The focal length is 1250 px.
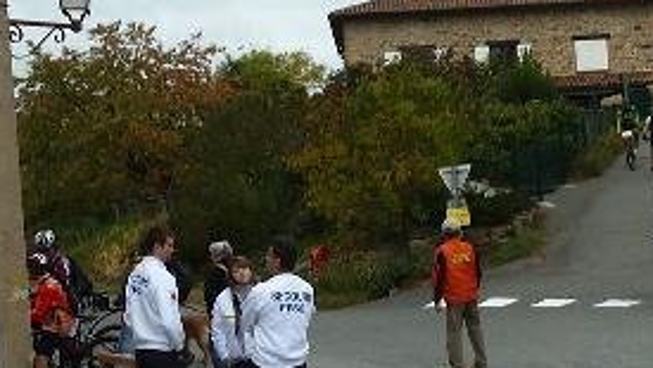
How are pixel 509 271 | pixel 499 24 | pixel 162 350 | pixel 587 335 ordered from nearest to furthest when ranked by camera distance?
pixel 162 350 → pixel 587 335 → pixel 509 271 → pixel 499 24

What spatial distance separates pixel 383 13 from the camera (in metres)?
53.1

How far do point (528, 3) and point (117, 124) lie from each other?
24.2m

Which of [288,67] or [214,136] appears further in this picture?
[288,67]

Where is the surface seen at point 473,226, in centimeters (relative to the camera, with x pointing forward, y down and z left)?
(2479, 84, -291)

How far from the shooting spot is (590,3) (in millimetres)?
53207

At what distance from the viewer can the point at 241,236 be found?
27872mm

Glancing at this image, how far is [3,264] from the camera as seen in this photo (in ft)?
27.1

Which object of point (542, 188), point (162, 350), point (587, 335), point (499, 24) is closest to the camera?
point (162, 350)

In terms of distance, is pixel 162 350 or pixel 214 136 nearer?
pixel 162 350

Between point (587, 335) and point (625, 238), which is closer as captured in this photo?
point (587, 335)

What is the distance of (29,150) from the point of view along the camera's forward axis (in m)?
33.9

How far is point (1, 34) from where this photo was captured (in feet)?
27.5

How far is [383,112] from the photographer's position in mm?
22857

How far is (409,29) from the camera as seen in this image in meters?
53.7

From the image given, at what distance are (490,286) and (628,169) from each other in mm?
13969

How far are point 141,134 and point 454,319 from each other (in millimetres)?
23121

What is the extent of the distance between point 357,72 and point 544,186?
5.92 metres

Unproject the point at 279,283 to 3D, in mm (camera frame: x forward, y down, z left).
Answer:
(7811, 617, 293)

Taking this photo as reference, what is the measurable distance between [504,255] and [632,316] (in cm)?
723

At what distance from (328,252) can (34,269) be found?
13.6 m

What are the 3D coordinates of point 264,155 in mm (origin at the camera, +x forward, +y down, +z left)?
(29521, -673, 1447)

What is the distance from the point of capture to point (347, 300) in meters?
21.3
